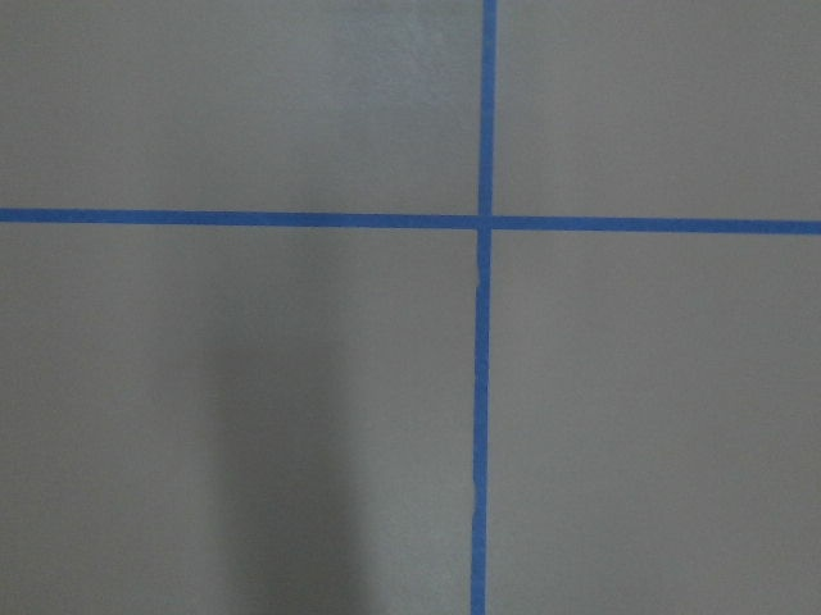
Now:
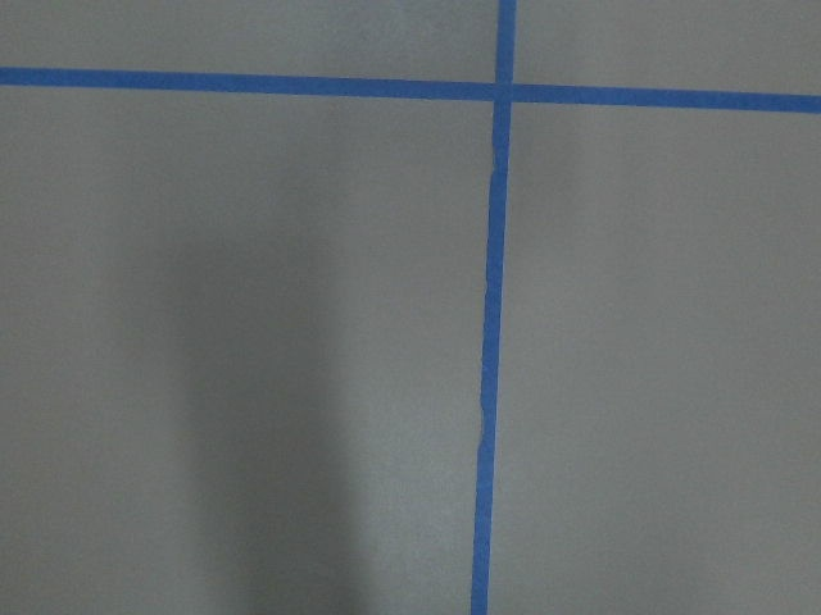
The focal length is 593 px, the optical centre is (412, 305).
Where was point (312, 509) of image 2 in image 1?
[329, 574]
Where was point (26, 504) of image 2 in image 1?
[82, 572]
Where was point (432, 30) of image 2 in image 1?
[427, 175]
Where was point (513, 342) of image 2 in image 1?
[499, 425]
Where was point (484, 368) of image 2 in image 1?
[475, 448]
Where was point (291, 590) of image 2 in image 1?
out of view
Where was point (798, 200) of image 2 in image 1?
[730, 304]
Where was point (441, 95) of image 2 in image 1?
[435, 225]
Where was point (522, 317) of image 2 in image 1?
[506, 404]
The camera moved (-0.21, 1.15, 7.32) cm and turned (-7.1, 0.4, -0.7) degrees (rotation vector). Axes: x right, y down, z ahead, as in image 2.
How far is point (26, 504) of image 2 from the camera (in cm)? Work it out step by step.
Same point in image 1: (82, 572)
Lens distortion: small
Without the rotation = (82, 572) rotated by (7.1, -0.4, 0.7) degrees = (89, 485)
Parallax in x = 89 - 26 = 63 px
Pixels from centre = 89 - 412 = -323 px
Depth = (focal length × move right - pixels from centre × move ahead) / parallax = (593 × (-0.21) - (-323) × 7.32) / 63 = (-124.53 - (-2364.36)) / 63 = 2239.83 / 63 = 35.6 cm
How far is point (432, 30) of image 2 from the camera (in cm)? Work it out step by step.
Same point in image 1: (427, 175)
Lens distortion: small
Without the rotation = (427, 175) rotated by (7.1, -0.4, 0.7) degrees = (425, 96)
Parallax in y = 96 - 30 = 66 px
Pixels from centre = 96 - 305 = -209 px
Depth = (focal length × move down - pixels from centre × move ahead) / parallax = (593 × 1.15 - (-209) × 7.32) / 66 = (681.95 - (-1529.88)) / 66 = 2211.83 / 66 = 33.5 cm
